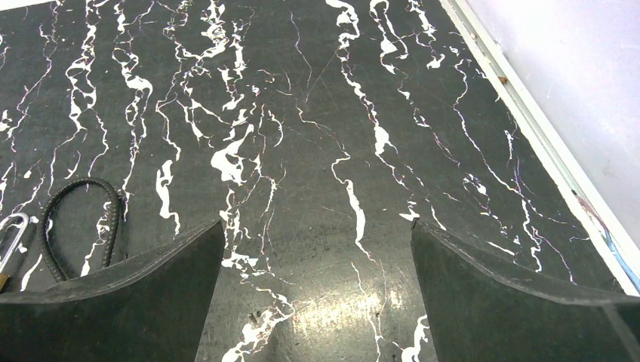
**how far is the padlock @ (x=20, y=215) in front of gripper along the direction its pointing**
Still 6.7 centimetres.

**Tell me the sideways distance I'd have to cover to line up with the padlock @ (x=20, y=215).**
Looks like 23.3 centimetres left.

